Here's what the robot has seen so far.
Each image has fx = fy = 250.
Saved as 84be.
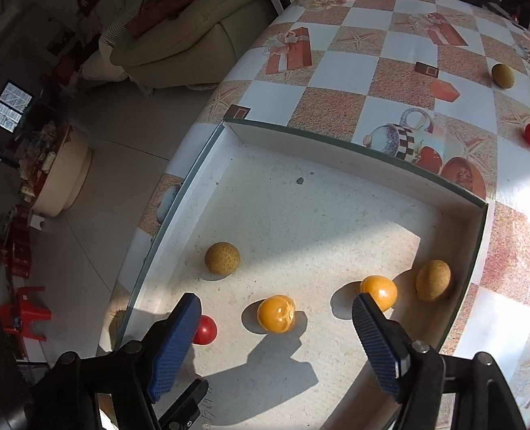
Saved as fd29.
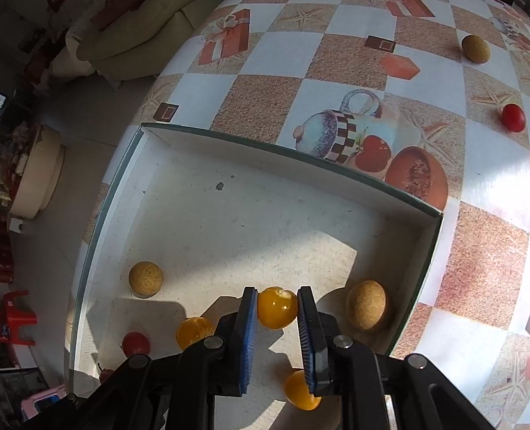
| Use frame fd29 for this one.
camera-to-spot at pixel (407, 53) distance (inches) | 5.9 |
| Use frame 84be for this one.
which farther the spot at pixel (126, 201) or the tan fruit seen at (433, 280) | spot at pixel (126, 201) |
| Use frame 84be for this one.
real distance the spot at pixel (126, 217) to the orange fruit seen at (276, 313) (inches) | 50.4 |
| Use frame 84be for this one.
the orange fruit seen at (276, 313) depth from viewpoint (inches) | 5.6 |
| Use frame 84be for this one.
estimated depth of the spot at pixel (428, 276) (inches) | 4.5 |
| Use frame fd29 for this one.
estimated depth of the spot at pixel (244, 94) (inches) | 7.4 |
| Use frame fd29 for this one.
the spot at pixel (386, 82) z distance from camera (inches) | 5.9 |
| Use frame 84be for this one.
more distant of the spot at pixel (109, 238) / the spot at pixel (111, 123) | spot at pixel (111, 123) |
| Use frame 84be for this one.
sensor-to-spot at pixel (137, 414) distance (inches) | 1.7 |
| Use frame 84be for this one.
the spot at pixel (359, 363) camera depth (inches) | 5.2 |
